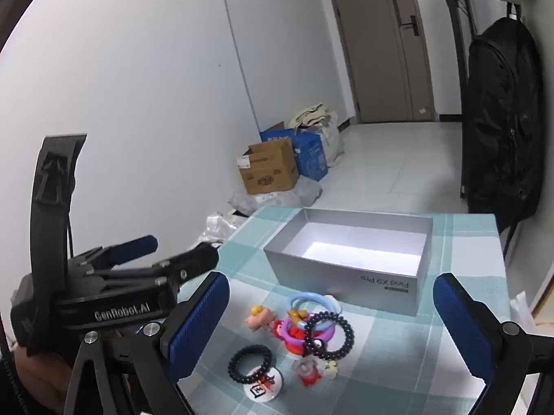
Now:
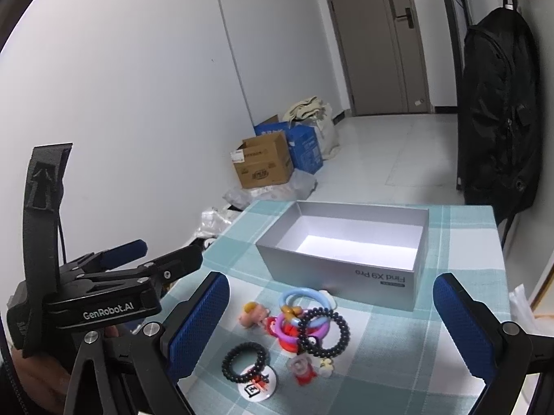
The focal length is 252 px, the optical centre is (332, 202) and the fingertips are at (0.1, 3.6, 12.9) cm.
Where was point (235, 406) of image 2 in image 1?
[240, 406]
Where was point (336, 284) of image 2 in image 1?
[341, 289]
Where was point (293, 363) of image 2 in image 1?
[299, 365]
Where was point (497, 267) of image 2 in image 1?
[499, 275]
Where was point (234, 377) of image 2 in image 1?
[240, 378]
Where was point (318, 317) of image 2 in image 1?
[324, 321]
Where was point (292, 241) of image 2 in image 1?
[298, 247]
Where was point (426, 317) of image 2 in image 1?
[428, 322]
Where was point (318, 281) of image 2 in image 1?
[323, 286]
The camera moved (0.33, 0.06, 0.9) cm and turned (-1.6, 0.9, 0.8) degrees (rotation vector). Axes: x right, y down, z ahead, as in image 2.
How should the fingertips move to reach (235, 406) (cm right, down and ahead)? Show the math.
Same point in image 1: (240, 406)
Lens distortion: too large to triangulate
Estimated depth ≈ 16.6 cm
Right of the camera ≈ -9.2 cm
Down from the camera ≈ 19.4 cm
From the fingertips = (right, down, depth) - fingertips = (-9.2, 19.4, 16.6) - (0.1, 3.6, 12.9) = (-9.3, 15.8, 3.7) cm
If I closed now, would that point be between the fingertips? no
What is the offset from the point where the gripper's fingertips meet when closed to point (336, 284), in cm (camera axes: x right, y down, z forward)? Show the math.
Same point in image 1: (341, 289)
Lens distortion: small
With the camera's turn undone = (341, 289) rotated by (1.6, -0.9, -0.8) degrees = (338, 281)
Shift in y = 281 - 284 = -3 px, too small to triangulate
Estimated depth ≈ 25.6 cm
Right of the camera ≈ 0.4 cm
Down from the camera ≈ 8.7 cm
From the fingertips = (right, down, depth) - fingertips = (0.4, 8.7, 25.6) - (0.1, 3.6, 12.9) = (0.3, 5.1, 12.7) cm
If I closed now, would that point be between the fingertips? no
